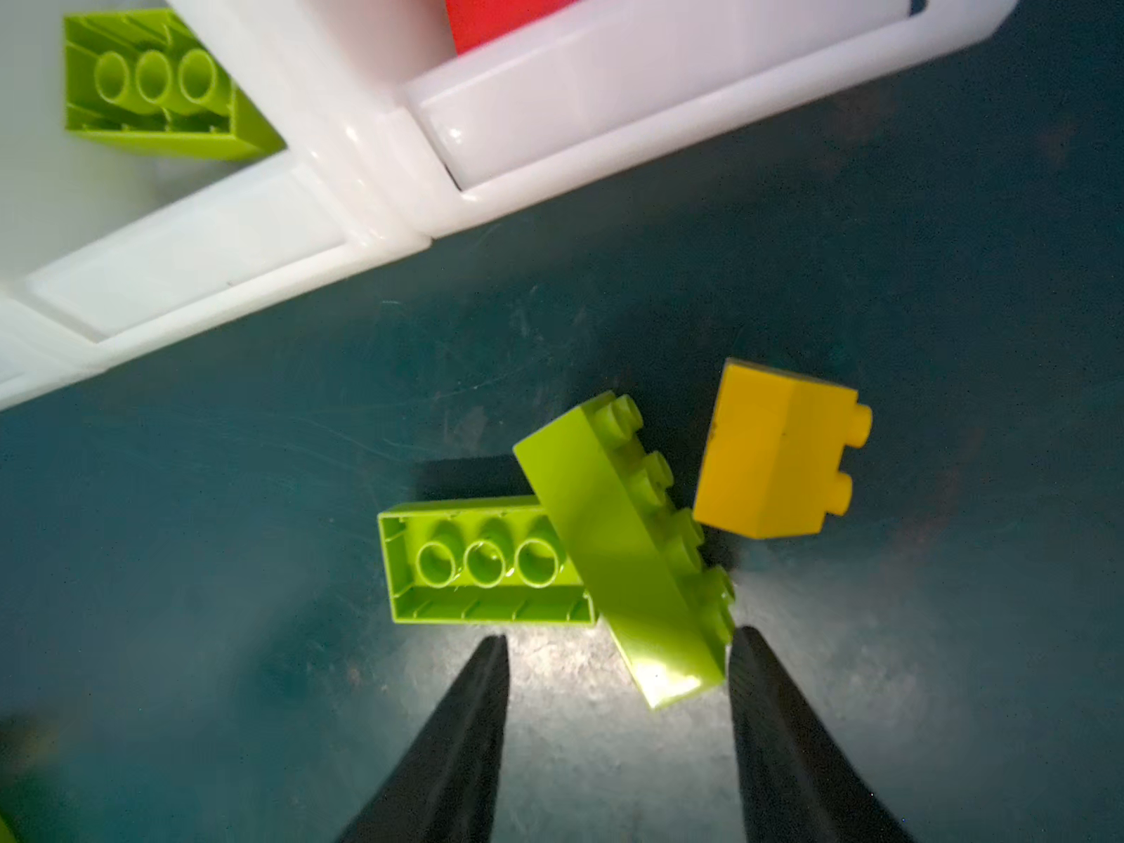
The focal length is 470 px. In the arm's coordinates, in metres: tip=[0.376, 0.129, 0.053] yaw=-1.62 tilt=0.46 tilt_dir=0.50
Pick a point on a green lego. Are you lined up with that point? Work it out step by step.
Green lego: at (662, 598)
Going straight down, the gripper lands at: (630, 649)
Error right in the picture ~ 0.007 m
Error up in the picture ~ 0.011 m
Picture right, in the arm's axes = (cos(yaw), sin(yaw)) = (cos(-1.62), sin(-1.62)) = (-0.049, -0.999)
Picture up, in the arm's axes = (-sin(yaw), cos(yaw)) = (0.999, -0.049)
Move = error right * picture right + error up * picture up = 0.007 * (-0.049, -0.999) + 0.011 * (0.999, -0.049) = (0.011, -0.008) m
New position = tip + move = (0.376, 0.129) + (0.011, -0.008) = (0.387, 0.121) m
Length of the move = sqrt(0.011**2 + (-0.008)**2) = 0.014 m
Lined up (within 0.02 m)? 0.014 < 0.02, so yes
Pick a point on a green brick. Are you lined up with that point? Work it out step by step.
Green brick: at (474, 557)
Going straight down, the gripper lands at: (630, 649)
Error right in the picture ~ -0.047 m
Error up in the picture ~ 0.008 m
Picture right, in the arm's axes = (cos(yaw), sin(yaw)) = (cos(-1.62), sin(-1.62)) = (-0.049, -0.999)
Picture up, in the arm's axes = (-sin(yaw), cos(yaw)) = (0.999, -0.049)
Move = error right * picture right + error up * picture up = -0.047 * (-0.049, -0.999) + 0.008 * (0.999, -0.049) = (0.010, 0.047) m
New position = tip + move = (0.376, 0.129) + (0.010, 0.047) = (0.386, 0.176) m
Length of the move = sqrt(0.010**2 + 0.047**2) = 0.048 m
Lined up (within 0.02 m)? 0.048 >= 0.02, so no
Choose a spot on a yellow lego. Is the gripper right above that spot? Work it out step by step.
Yellow lego: at (783, 419)
Going straight down, the gripper lands at: (630, 649)
Error right in the picture ~ 0.031 m
Error up in the picture ~ 0.049 m
Picture right, in the arm's axes = (cos(yaw), sin(yaw)) = (cos(-1.62), sin(-1.62)) = (-0.049, -0.999)
Picture up, in the arm's axes = (-sin(yaw), cos(yaw)) = (0.999, -0.049)
Move = error right * picture right + error up * picture up = 0.031 * (-0.049, -0.999) + 0.049 * (0.999, -0.049) = (0.047, -0.033) m
New position = tip + move = (0.376, 0.129) + (0.047, -0.033) = (0.423, 0.096) m
Length of the move = sqrt(0.047**2 + (-0.033)**2) = 0.057 m
Lined up (within 0.02 m)? 0.057 >= 0.02, so no
